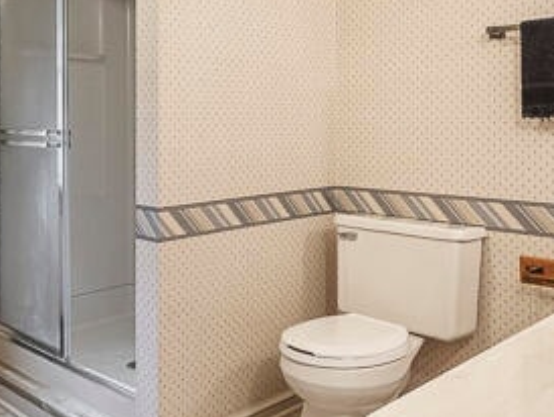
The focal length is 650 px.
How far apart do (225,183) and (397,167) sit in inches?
29.1

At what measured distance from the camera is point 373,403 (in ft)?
7.14

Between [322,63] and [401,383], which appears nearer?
[401,383]

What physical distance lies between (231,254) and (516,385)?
147 centimetres

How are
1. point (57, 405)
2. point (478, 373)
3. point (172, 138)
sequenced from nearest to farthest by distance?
point (478, 373)
point (172, 138)
point (57, 405)

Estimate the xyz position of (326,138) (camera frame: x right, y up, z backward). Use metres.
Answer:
(0.21, 0.31, -2.85)

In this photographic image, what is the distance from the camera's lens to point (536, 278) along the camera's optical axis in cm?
239

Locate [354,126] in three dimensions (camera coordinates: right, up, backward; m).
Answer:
(0.32, 0.36, -2.80)

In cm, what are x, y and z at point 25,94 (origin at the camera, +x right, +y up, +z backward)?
(-117, 53, -290)

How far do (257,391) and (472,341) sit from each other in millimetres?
822

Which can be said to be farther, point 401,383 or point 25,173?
point 25,173

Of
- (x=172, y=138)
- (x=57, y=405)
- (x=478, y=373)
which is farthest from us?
(x=57, y=405)

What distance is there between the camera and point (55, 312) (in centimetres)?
285

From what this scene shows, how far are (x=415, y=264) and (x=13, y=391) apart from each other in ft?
5.82

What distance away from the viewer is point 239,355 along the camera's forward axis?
2524 millimetres

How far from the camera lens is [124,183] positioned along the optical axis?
3.44 meters

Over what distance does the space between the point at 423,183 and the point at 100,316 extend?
1727mm

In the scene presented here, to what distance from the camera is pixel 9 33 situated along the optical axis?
2956mm

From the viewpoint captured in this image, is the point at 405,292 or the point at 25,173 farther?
the point at 25,173

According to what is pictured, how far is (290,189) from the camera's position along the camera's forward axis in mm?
2689

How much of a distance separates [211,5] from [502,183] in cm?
122

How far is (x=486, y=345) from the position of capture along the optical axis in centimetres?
256

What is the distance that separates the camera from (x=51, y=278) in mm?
2885
